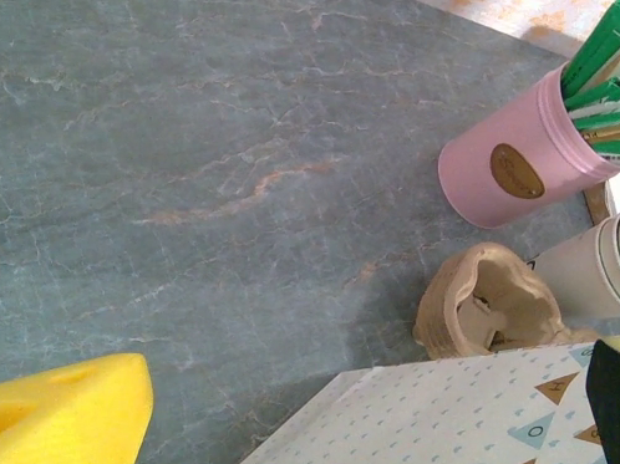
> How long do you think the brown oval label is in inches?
2.2
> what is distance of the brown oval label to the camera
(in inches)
16.8
